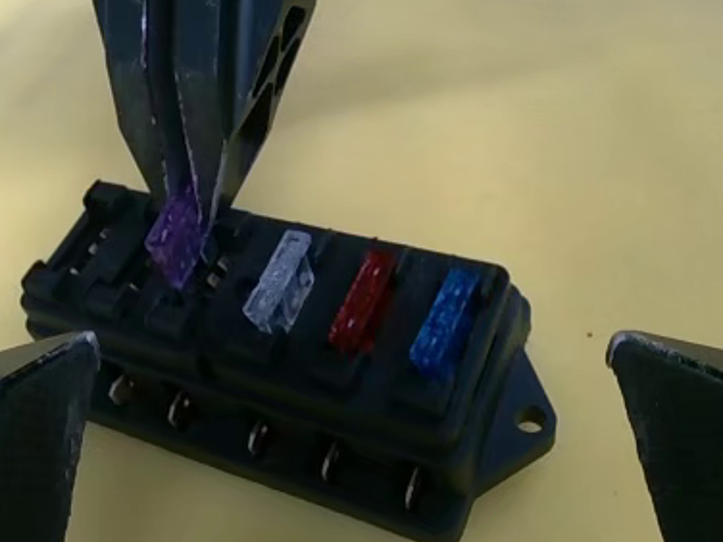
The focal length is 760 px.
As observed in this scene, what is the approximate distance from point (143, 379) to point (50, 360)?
0.209 ft

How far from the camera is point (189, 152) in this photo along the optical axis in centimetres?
12.7

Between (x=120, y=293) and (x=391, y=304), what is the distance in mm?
51

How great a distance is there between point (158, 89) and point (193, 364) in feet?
0.16

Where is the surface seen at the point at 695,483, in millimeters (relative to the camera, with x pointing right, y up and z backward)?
(37, -23, -87)

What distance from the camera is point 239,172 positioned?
135 mm

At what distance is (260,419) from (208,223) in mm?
38

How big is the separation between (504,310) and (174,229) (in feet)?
0.20

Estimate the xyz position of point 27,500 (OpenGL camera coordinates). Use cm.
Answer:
(-3.4, -2.4, -7.4)

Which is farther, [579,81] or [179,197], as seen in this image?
[579,81]

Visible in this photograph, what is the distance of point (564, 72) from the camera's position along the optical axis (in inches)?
8.48

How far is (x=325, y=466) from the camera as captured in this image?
0.14 meters

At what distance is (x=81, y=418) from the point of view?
9.5 cm

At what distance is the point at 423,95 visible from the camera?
0.698 feet

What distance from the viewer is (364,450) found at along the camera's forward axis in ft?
0.44

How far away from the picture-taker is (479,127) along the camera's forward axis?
0.667 feet

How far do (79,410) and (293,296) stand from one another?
0.05m

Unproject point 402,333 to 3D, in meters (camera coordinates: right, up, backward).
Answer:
(0.007, -0.011, -0.133)

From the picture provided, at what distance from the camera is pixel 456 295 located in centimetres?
13.2

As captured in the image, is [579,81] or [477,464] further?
[579,81]

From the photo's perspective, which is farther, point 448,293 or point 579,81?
point 579,81
